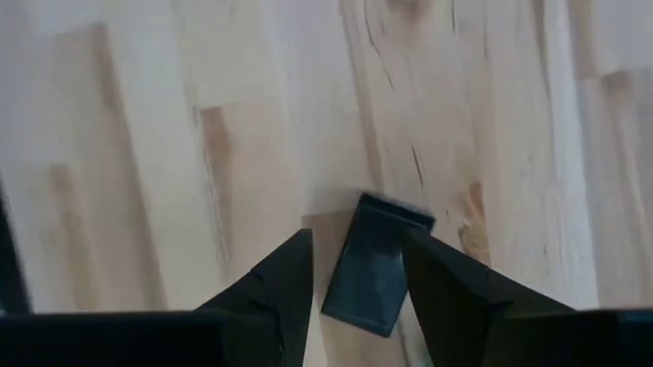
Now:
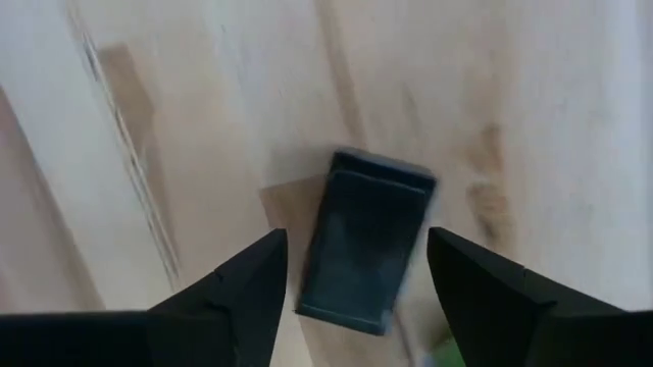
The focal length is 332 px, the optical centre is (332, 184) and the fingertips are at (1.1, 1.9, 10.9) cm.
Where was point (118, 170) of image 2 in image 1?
[198, 193]
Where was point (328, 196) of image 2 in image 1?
[353, 225]
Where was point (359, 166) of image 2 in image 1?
[379, 205]
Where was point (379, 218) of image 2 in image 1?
[390, 243]
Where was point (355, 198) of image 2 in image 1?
[375, 227]
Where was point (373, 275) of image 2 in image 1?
[382, 288]
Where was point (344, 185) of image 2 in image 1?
[367, 218]
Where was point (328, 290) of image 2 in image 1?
[346, 296]
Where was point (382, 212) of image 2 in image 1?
[393, 239]
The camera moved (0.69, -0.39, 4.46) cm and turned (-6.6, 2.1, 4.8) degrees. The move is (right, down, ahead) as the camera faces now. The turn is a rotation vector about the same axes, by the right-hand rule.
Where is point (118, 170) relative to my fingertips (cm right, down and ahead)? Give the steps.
Match in image 1: (198, 193)
Lens distortion: small
Corrected for the turn = (198, 193) rotated by (6.6, -2.1, -4.8) degrees = (183, 166)
Shift in x = 183 - 118 = 65 px
Pixels from centre = 183 - 332 = -149 px
Depth = (focal length * move right - pixels from centre * move ahead) / shift = (332 * 0.69 - (-149) * 4.46) / 65 = (229.08 - (-664.54)) / 65 = 893.62 / 65 = 13.7 cm
Right of the camera = (x - centre x) * depth / focal length = (118 - 332) * 13.7 / 332 = -8.8 cm
Down from the camera = (y - centre y) * depth / focal length = (170 - 184) * 13.7 / 332 = -0.6 cm
Offset = (right, down, depth) - fingertips = (-8.8, -0.6, 13.7) - (1.1, 1.9, 10.9) = (-9.9, -2.5, 2.8) cm
If I closed now, would that point be between the fingertips? no
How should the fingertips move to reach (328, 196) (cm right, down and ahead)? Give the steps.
Match in image 1: (353, 225)
Lens distortion: small, but the parallax is too slight for a reliable depth
Depth by eye ~ 10.9 cm
Right of the camera = (x - centre x) * depth / focal length = (328 - 332) * 10.9 / 332 = -0.1 cm
Down from the camera = (y - centre y) * depth / focal length = (196 - 184) * 10.9 / 332 = 0.4 cm
Offset = (right, down, depth) - fingertips = (-0.1, 0.4, 10.9) - (1.1, 1.9, 10.9) = (-1.2, -1.5, 0.0) cm
If I closed now, would that point be between the fingertips? maybe
